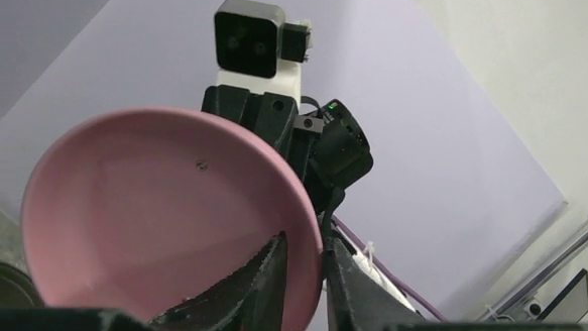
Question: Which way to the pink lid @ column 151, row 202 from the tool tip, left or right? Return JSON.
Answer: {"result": "left"}

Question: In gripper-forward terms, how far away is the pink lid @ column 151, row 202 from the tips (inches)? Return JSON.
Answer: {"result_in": 0.6}

